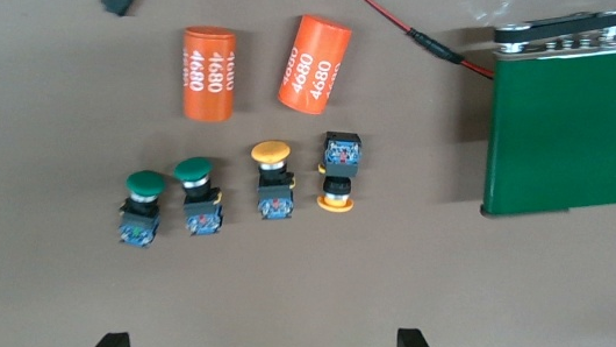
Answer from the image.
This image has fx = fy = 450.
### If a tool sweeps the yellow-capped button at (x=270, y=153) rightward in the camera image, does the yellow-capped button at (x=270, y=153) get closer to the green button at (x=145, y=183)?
No.

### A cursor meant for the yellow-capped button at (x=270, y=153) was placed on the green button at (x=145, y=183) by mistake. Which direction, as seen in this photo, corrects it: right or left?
Right.

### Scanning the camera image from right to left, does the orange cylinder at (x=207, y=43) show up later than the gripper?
Yes.

